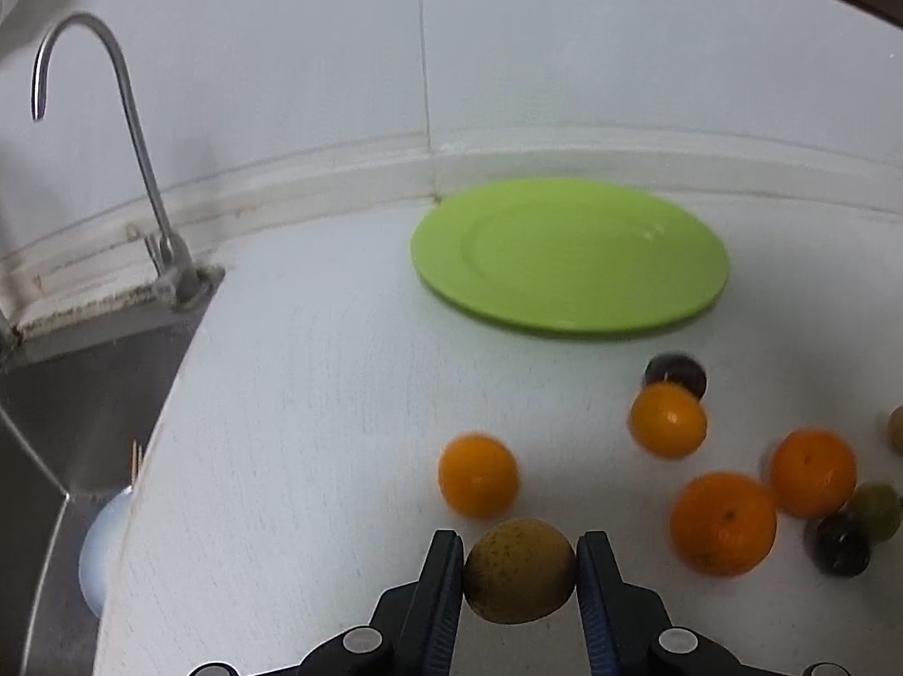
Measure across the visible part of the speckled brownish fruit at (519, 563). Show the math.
Physical span ≈ 2.4 cm
Opposite edges: (519, 519), (519, 623)
Span in the image = 623 - 519 = 104 px
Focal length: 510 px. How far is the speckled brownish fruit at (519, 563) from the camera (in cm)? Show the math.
Distance = focal length × physical span / span in the image = 510 × 2.4 / 104 = 11.8 cm
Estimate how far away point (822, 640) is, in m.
0.162
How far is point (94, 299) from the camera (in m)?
0.357
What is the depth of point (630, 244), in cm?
35.7
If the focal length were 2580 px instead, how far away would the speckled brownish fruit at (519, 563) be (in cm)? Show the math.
Distance = focal length × physical span / span in the image = 2580 × 2.4 / 104 = 59.5 cm
